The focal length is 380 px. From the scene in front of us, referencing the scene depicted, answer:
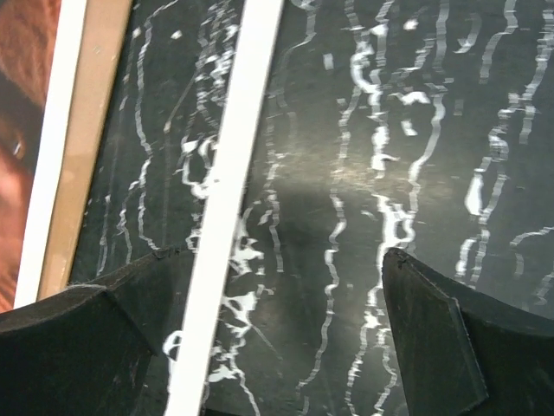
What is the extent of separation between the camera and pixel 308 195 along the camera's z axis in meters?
0.25

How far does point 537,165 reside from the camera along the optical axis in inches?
9.50

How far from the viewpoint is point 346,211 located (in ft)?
0.82

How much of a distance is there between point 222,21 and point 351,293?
201 millimetres

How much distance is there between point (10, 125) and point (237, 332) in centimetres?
20.6

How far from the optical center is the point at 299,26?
248mm

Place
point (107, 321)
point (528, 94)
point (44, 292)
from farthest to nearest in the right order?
point (44, 292), point (528, 94), point (107, 321)

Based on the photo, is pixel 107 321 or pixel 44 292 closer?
pixel 107 321

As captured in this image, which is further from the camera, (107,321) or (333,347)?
(333,347)

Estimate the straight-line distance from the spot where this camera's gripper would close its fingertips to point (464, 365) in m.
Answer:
0.09

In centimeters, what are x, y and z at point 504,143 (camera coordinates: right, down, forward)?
(15.2, -4.3, 24.2)

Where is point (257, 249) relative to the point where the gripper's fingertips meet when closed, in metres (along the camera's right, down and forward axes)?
(-0.013, 0.009, 0.106)

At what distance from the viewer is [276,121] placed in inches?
9.89

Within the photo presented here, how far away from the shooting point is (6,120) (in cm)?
25.8

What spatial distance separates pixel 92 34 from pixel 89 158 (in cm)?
8.1

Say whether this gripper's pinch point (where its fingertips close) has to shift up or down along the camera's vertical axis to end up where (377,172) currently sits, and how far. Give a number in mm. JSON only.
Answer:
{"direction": "up", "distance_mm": 43}

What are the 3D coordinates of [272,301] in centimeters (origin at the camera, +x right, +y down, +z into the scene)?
(-0.3, 6.4, 25.6)

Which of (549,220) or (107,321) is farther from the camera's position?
(549,220)

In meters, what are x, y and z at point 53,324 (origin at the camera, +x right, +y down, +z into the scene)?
(-0.044, 0.023, 0.075)

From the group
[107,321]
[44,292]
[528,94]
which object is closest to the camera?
[107,321]

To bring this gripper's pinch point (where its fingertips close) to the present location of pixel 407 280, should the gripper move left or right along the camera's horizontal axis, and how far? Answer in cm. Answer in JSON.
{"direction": "right", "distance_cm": 3.9}

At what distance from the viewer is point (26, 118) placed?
0.26m

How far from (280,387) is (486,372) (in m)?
0.22

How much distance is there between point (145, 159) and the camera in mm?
258

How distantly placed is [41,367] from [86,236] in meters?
0.21

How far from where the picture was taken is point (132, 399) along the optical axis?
107 millimetres

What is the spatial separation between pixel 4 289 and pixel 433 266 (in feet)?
0.96
